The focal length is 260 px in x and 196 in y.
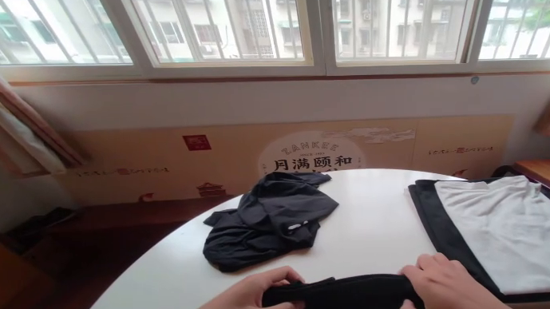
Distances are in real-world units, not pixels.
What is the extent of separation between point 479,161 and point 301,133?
113.0cm

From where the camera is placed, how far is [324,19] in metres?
1.123

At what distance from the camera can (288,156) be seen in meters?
1.430

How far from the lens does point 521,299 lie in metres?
0.212

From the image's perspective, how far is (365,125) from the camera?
1.297 meters

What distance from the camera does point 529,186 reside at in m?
0.388

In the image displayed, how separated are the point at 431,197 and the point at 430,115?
995mm

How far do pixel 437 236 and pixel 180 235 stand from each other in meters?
0.468

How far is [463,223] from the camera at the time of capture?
354mm

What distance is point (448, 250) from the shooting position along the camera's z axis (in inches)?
12.07

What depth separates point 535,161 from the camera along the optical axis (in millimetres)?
1055

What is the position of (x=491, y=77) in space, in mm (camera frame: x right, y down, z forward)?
(1078, -538, 1087)

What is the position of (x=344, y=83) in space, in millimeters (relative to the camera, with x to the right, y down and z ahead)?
(330, -448, 1219)

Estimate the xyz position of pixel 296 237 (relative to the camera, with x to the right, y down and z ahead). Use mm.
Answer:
(35, 189, 433)

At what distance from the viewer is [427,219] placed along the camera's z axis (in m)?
0.397

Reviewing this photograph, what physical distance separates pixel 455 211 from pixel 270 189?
16.02 inches
